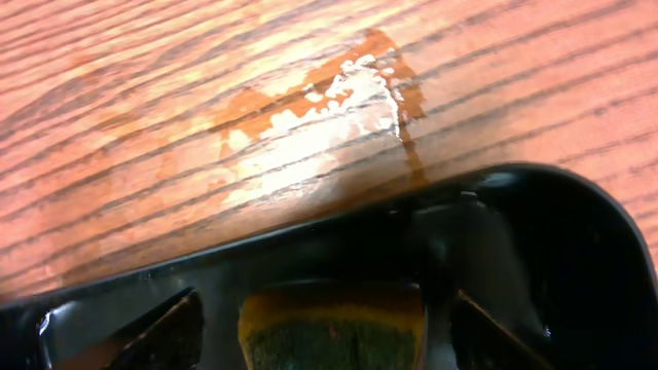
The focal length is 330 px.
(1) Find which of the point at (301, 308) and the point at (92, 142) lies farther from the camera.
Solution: point at (92, 142)
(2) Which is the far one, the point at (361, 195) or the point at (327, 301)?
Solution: point at (361, 195)
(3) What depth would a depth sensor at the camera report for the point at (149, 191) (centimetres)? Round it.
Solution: 12
